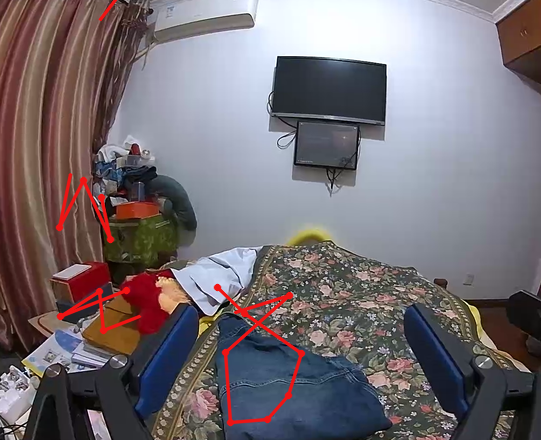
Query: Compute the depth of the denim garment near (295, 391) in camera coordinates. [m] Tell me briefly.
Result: Its depth is about 0.4 metres.
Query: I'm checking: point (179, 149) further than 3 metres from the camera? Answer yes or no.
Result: no
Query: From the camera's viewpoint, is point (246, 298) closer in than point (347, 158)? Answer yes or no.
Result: yes
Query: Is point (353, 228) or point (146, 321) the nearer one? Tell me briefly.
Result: Point (146, 321) is in front.
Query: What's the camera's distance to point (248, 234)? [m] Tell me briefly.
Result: 1.9 metres, roughly.
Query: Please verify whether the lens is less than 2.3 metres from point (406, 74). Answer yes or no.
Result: yes
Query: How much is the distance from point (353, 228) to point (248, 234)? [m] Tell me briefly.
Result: 0.7 metres
